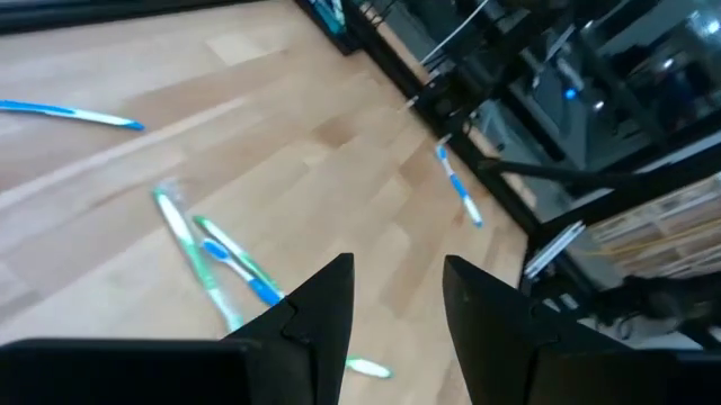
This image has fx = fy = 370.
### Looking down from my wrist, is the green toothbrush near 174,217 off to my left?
Yes.

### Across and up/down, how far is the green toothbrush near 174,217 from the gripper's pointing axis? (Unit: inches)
Left: 8.1 in; down: 3.3 in.

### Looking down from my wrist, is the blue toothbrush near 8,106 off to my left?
Yes.

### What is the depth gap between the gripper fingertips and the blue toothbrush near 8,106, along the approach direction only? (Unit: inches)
9.4 in.

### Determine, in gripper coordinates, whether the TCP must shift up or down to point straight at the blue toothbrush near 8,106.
Up.

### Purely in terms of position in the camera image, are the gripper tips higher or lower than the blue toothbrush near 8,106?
Lower.

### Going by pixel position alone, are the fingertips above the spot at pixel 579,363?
Yes.

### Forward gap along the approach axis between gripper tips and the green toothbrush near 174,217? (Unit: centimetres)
24.9 cm.

